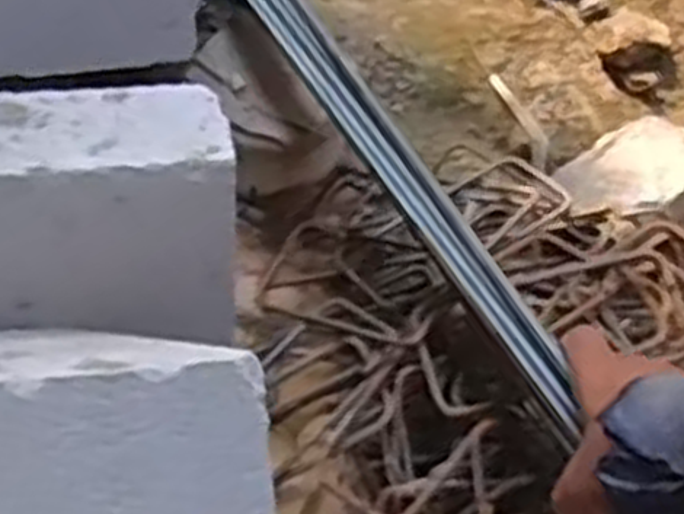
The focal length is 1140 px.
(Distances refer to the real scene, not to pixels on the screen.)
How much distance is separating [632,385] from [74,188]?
0.282 meters

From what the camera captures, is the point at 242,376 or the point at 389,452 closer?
the point at 242,376

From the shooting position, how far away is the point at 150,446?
0.459 meters

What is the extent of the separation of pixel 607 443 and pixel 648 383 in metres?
0.033

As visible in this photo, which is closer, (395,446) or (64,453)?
(64,453)

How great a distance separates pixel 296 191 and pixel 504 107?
18.3 cm

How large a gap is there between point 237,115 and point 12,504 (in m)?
0.403

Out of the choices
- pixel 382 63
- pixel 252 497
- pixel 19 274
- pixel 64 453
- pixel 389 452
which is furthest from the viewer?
pixel 382 63

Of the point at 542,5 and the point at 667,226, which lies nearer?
the point at 667,226

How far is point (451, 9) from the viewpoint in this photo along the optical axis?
3.028 feet

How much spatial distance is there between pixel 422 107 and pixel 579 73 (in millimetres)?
134

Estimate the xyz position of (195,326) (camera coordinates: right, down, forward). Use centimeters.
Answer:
(-8.1, 3.9, 63.1)

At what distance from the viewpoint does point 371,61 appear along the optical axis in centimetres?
87.9

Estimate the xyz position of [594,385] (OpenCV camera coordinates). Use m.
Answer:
(0.115, 0.059, 0.540)

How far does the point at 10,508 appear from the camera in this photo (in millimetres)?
417

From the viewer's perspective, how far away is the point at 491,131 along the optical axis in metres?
0.871

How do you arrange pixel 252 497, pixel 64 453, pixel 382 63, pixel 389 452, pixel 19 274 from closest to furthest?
1. pixel 64 453
2. pixel 252 497
3. pixel 19 274
4. pixel 389 452
5. pixel 382 63

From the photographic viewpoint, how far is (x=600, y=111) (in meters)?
0.909

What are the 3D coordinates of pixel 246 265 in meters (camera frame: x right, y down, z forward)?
(-0.067, 0.006, 0.794)

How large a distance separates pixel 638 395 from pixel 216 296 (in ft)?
0.763

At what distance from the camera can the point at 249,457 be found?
490 millimetres

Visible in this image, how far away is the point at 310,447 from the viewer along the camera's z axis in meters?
0.684

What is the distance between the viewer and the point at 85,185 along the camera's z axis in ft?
1.876
